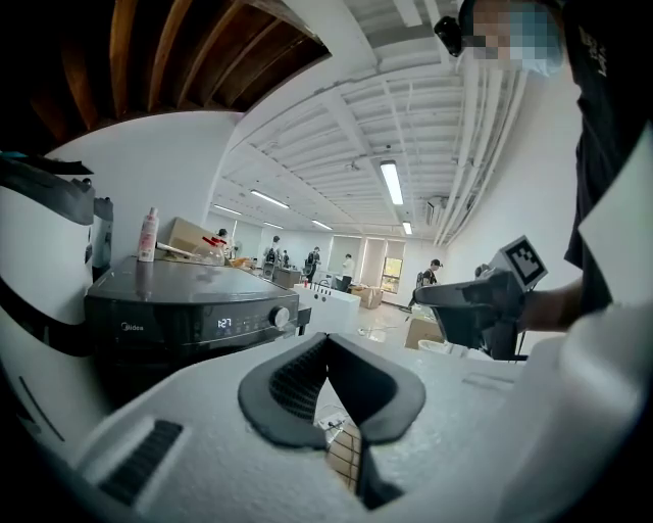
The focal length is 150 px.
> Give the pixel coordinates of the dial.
281,318
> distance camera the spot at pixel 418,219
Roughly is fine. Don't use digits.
Three hundred eighty-five centimetres
